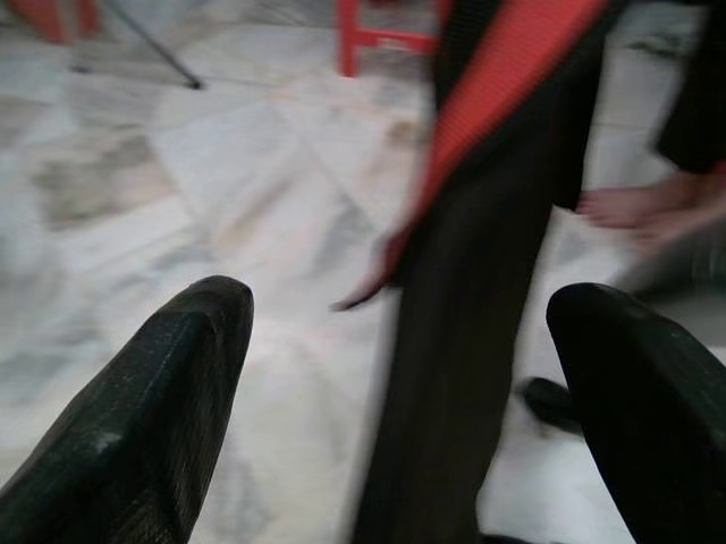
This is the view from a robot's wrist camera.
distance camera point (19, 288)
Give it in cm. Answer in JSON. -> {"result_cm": 100.7}
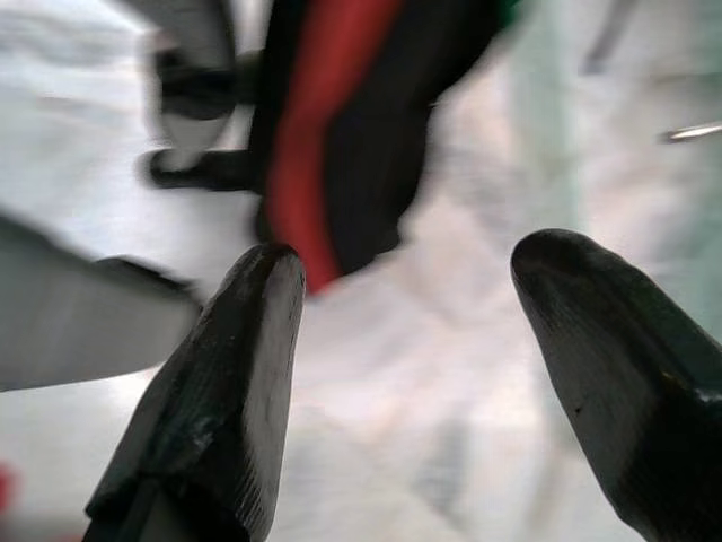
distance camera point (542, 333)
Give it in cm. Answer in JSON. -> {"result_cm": 9.3}
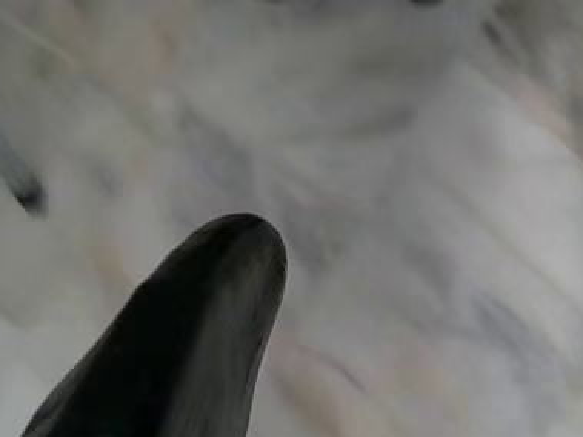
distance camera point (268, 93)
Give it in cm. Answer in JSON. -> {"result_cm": 76.6}
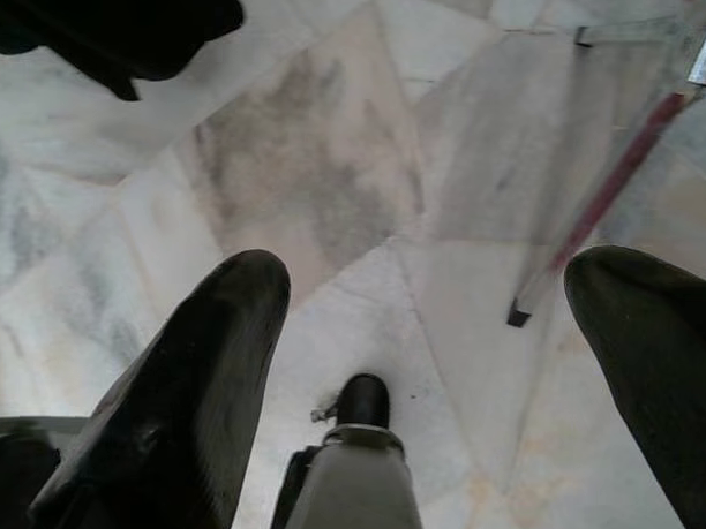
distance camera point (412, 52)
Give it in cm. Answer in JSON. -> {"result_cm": 67.3}
